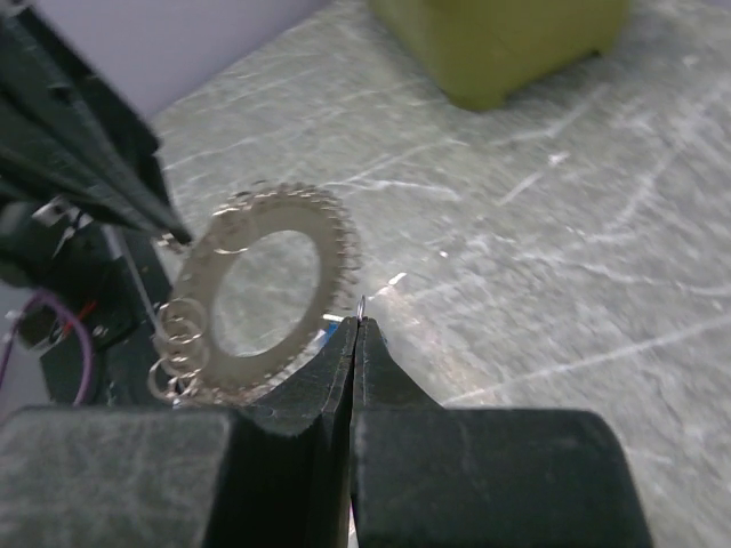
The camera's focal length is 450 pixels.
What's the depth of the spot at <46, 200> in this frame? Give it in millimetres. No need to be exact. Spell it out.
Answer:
two hundred forty-two millimetres
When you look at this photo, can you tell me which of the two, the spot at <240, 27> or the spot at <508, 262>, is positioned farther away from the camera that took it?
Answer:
the spot at <240, 27>
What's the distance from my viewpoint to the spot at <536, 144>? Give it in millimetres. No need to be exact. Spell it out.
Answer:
four hundred eighty-seven millimetres
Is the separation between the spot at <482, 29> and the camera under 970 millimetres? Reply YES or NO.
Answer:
YES
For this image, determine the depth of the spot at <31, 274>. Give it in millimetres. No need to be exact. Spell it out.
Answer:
four hundred forty-three millimetres
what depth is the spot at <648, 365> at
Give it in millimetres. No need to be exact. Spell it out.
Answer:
three hundred fifty millimetres
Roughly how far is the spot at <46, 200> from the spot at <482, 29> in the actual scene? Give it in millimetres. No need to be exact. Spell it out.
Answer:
three hundred ninety-three millimetres
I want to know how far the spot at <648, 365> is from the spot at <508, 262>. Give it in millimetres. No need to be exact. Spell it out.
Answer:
one hundred forty-three millimetres
